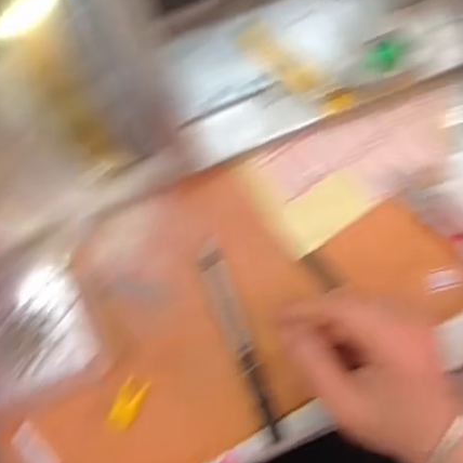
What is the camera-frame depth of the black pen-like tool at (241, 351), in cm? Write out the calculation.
Opposite edges: (204, 245), (278, 442)
Actual size across the line of sight ~ 13.7 cm
Size in pixels = sqrt((278 - 204)**2 + (442 - 245)**2) = 210 px
Focal length ~ 630 px
Depth = focal length * actual size / size in pixels = 630 * 13.7 / 210 = 41.1 cm
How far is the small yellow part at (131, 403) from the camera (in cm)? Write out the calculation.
Opposite edges: (139, 379), (115, 430)
Actual size across the line of sight ~ 3.6 cm
Size in pixels = sqrt((139 - 115)**2 + (430 - 379)**2) = 56 px
Depth = focal length * actual size / size in pixels = 630 * 3.6 / 56 = 40.5 cm
